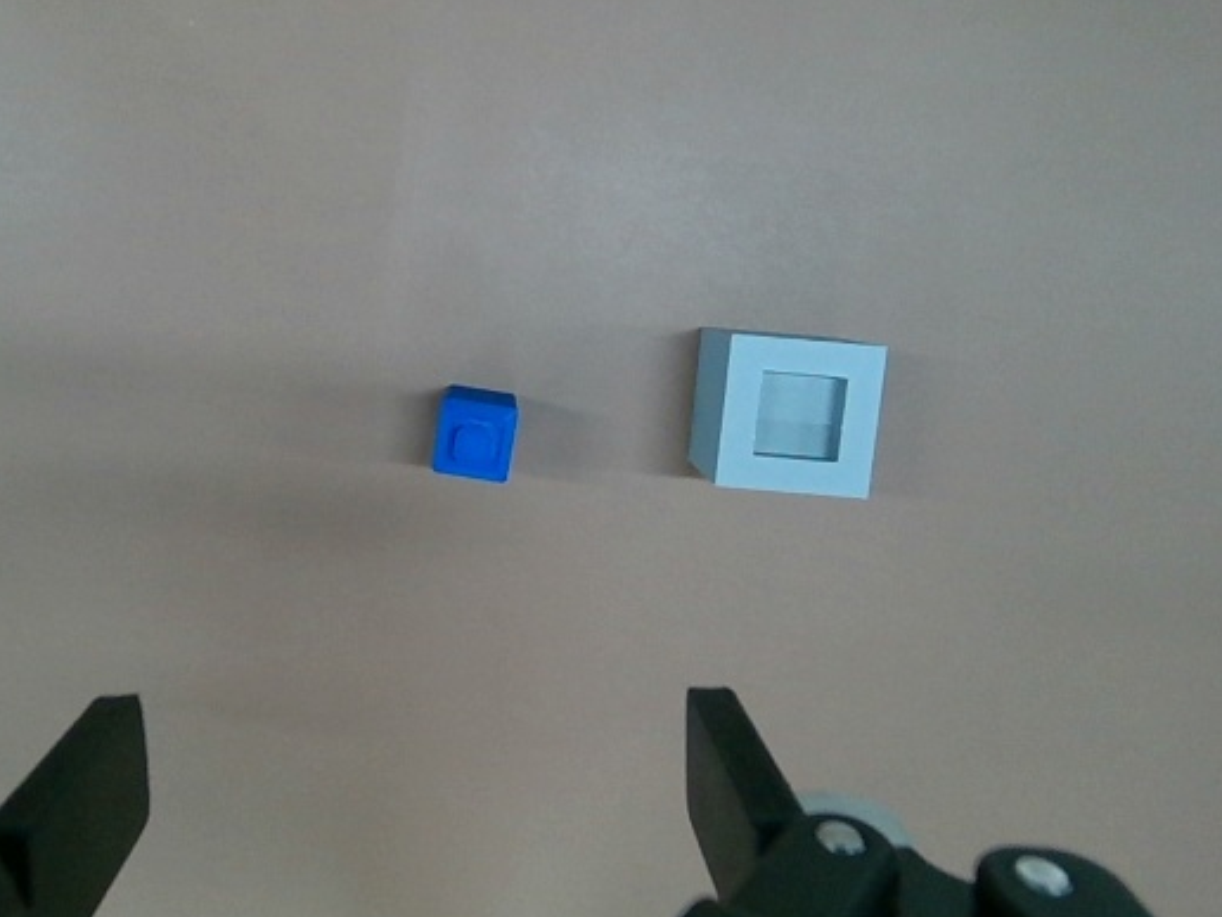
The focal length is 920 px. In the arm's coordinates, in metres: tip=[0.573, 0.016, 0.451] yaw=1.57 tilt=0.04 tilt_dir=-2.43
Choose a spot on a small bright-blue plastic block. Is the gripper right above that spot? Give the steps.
Small bright-blue plastic block: pixel (479, 418)
Going straight down, the gripper lands at: (490, 384)
Gap right in the picture: about -0.005 m
Gap up in the picture: about -0.012 m
Picture right, in the arm's axes = (cos(yaw), sin(yaw)) = (cos(1.57), sin(1.57)) = (0.001, 1.000)
Picture up, in the arm's axes = (-sin(yaw), cos(yaw)) = (-1.000, 0.001)
Move = gap right * picture right + gap up * picture up = -0.005 * (0.001, 1.000) + (-0.012) * (-1.000, 0.001) = (0.012, -0.005) m
New position = tip + move = (0.573, 0.016) + (0.012, -0.005) = (0.585, 0.011) m
Length of the move = sqrt(0.012^2 + (-0.005)^2) = 0.013 m
Lined up (within 0.02 m)? 0.013 < 0.02, so yes
